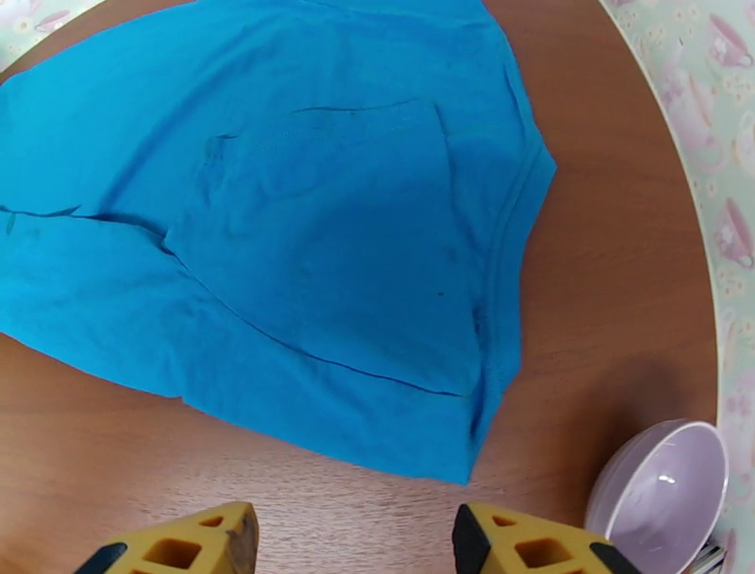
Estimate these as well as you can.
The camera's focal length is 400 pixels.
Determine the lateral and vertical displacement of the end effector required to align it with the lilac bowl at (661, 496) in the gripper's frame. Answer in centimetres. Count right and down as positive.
[20.7, 11.9]
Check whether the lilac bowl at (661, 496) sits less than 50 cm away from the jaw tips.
yes
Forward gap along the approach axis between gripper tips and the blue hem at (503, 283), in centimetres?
14.6
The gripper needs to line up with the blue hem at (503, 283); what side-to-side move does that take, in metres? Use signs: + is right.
0.076
